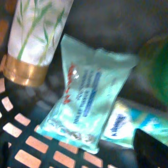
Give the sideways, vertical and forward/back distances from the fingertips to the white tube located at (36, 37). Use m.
left by 0.033, up by 0.049, forward by 0.078
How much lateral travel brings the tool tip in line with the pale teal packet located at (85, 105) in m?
right by 0.015
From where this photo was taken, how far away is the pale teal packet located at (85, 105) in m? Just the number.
0.162
